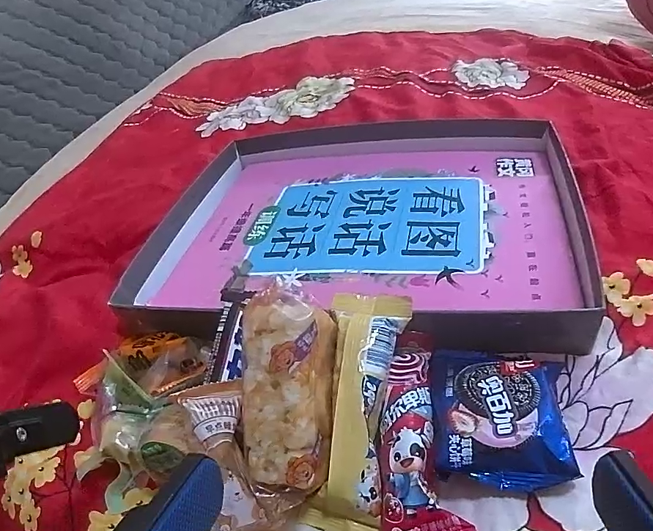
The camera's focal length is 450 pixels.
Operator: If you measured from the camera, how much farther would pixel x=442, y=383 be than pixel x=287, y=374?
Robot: 2.7 centimetres
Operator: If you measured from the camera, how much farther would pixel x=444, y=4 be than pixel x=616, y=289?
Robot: 64.9 centimetres
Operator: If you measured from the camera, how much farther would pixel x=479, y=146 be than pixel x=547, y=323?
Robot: 17.7 centimetres
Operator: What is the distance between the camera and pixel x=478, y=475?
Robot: 16.2 centimetres
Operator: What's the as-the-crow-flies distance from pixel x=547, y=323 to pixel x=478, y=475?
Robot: 8.3 centimetres
